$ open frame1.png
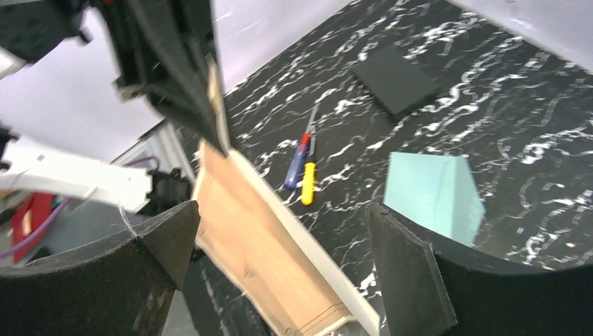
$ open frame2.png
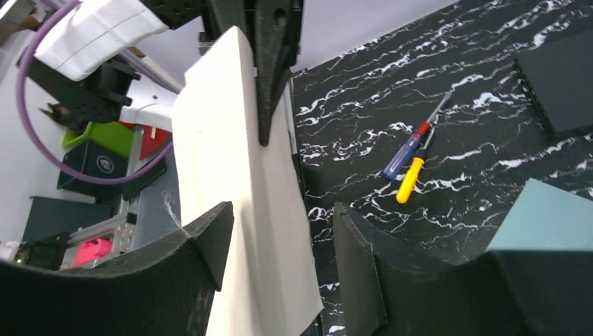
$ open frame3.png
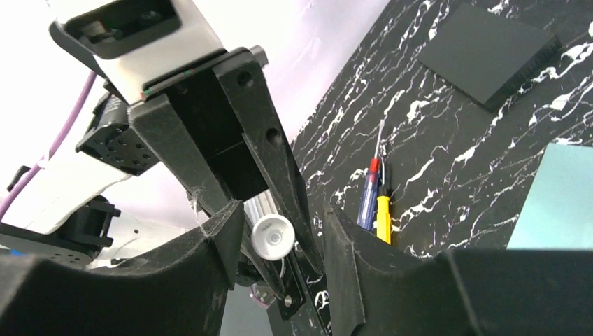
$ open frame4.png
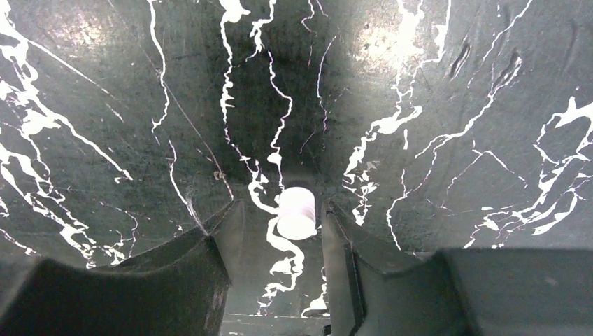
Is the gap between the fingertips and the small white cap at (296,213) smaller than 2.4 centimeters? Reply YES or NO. YES
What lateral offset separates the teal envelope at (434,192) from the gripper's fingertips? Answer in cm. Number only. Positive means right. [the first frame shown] +24.3
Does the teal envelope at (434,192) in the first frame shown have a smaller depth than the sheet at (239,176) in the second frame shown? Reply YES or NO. NO
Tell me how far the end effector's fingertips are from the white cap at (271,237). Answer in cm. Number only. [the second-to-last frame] 1.7
